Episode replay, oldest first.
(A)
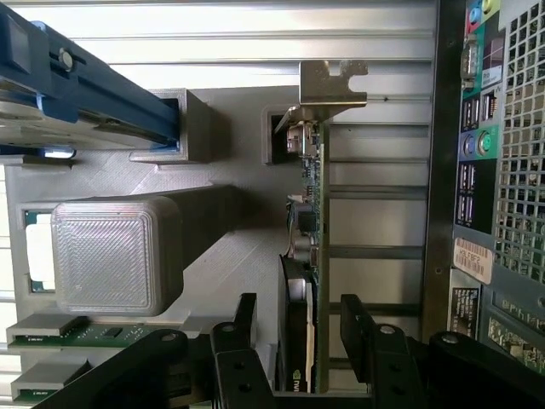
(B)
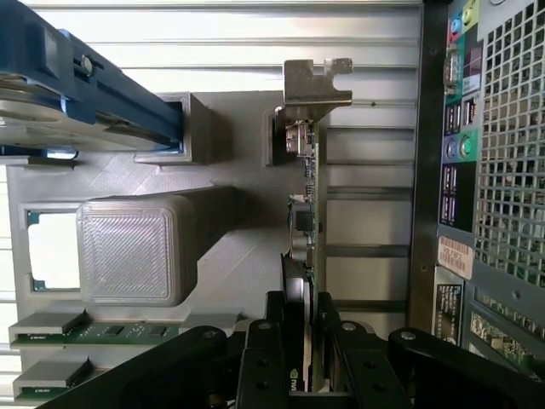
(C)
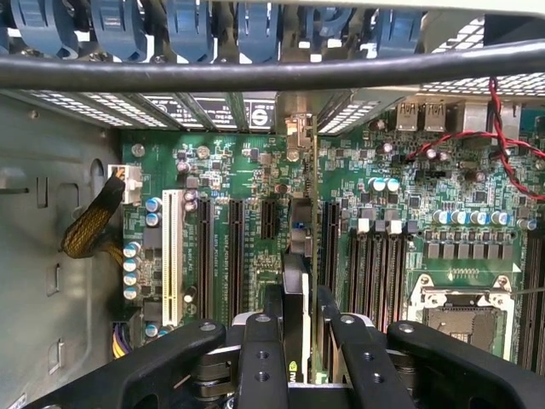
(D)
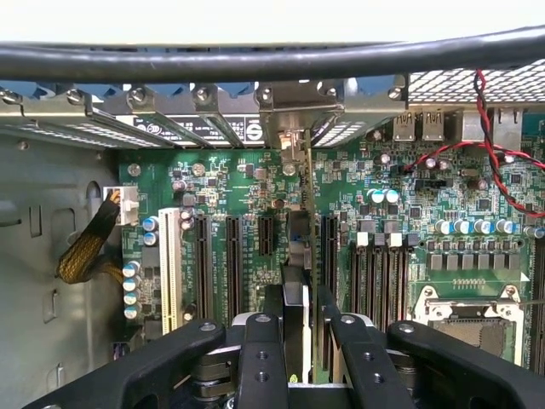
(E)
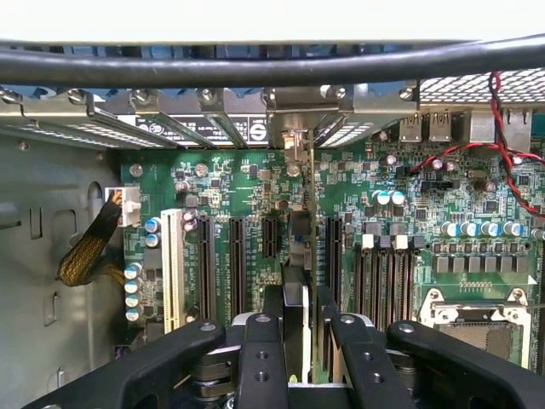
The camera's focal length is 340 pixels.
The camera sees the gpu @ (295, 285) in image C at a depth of 14 cm.
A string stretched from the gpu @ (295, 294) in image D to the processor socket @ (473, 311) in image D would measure 16 cm.
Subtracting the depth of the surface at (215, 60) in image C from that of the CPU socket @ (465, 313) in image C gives 12 cm.
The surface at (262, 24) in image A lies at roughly 21 cm from the camera.
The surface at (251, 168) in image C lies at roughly 22 cm from the camera.
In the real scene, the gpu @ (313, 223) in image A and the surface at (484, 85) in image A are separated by 11 cm, point to point.
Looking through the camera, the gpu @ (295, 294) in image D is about 14 cm away.
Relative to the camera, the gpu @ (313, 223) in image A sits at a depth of 14 cm.
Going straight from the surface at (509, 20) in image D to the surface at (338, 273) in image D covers 18 cm.
